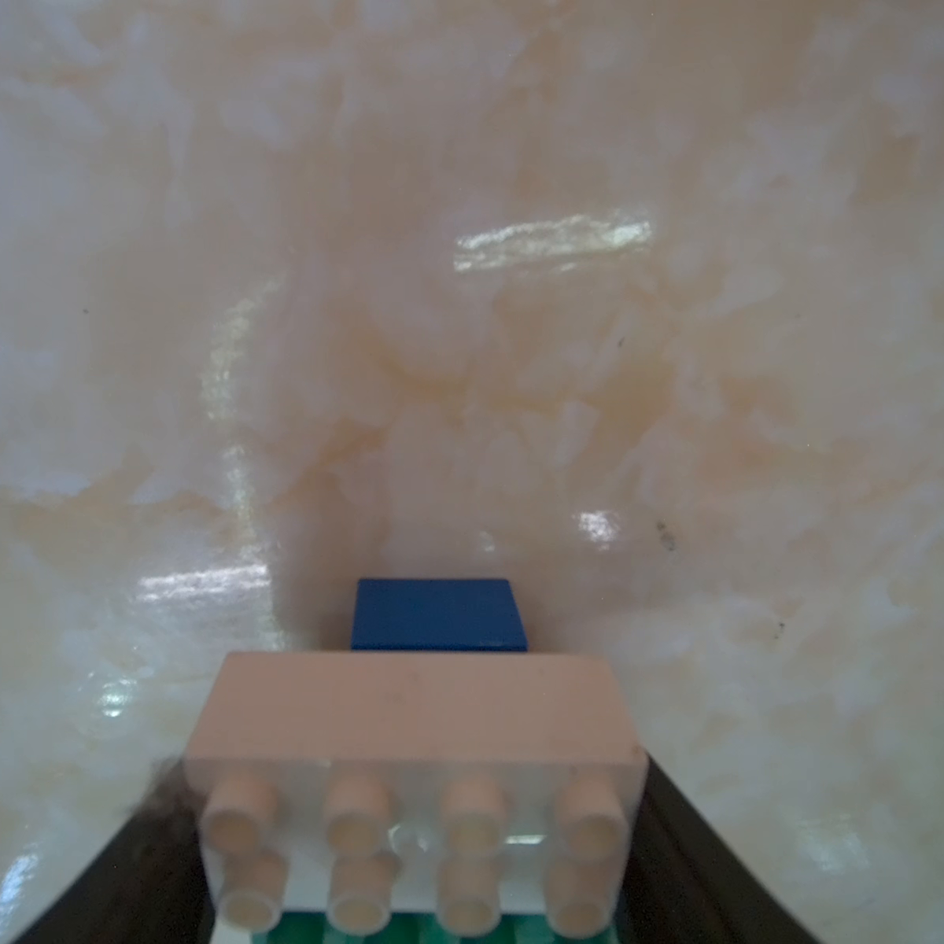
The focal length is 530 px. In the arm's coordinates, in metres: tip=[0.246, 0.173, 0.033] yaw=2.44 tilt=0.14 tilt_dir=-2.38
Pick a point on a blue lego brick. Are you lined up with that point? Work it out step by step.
Blue lego brick: at (412, 614)
Spot straight below the gripper: (405, 766)
Gap right in the image ≈ 0.001 m
Gap up in the image ≈ 0.020 m
Image right, in the arm's axes = (cos(yaw), sin(yaw)) = (cos(2.44), sin(2.44)) = (-0.764, 0.645)
Image up, in the arm's axes = (-sin(yaw), cos(yaw)) = (-0.645, -0.764)
Move = gap right × image right + gap up × image up = 0.001 × (-0.764, 0.645) + 0.020 × (-0.645, -0.764) = (-0.014, -0.015) m
Goal = tip + move = (0.246, 0.173) + (-0.014, -0.015) = (0.232, 0.158) m
Length of the move = √((-0.014)² + (-0.015)²) = 0.021 m
Lined up (within 0.02 m)? 0.021 ≥ 0.02, so no
